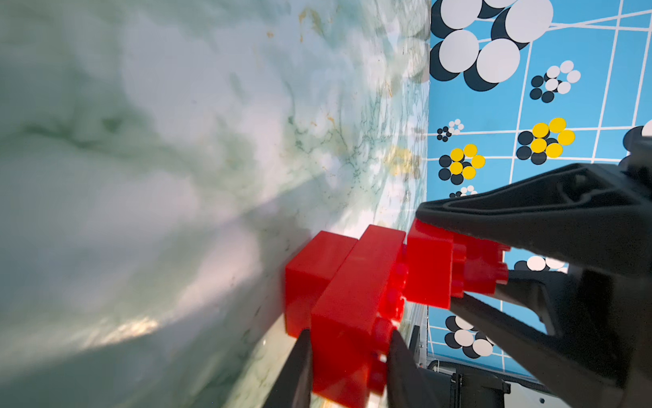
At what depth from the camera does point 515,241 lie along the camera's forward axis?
0.098 m

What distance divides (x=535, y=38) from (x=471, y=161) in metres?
0.246

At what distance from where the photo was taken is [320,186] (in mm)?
135

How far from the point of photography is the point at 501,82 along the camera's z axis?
523 millimetres

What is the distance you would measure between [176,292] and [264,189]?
0.040 meters

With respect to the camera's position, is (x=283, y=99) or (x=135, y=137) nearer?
(x=135, y=137)

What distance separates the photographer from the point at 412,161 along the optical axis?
0.395 m

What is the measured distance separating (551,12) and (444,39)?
19.0cm

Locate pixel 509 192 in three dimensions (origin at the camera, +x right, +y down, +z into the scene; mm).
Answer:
(88, -5, 123)

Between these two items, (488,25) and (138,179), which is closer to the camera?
(138,179)

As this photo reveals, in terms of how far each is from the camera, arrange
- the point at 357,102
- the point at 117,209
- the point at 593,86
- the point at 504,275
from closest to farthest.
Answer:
the point at 117,209 < the point at 504,275 < the point at 357,102 < the point at 593,86

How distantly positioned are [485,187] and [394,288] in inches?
23.30

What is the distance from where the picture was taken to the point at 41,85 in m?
0.046

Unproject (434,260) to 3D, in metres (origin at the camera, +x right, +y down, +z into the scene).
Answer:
(0.047, 0.023, 0.115)

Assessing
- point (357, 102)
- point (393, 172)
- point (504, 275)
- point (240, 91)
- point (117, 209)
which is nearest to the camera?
point (117, 209)

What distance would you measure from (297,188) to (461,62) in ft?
1.937

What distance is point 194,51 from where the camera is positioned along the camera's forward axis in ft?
0.225

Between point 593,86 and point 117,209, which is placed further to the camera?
point 593,86

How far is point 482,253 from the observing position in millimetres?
118

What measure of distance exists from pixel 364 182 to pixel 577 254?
128mm

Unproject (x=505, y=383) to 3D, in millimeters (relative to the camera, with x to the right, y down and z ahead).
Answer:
(242, 225, 356)

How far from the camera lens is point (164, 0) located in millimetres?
61

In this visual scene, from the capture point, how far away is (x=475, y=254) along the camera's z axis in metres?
0.118
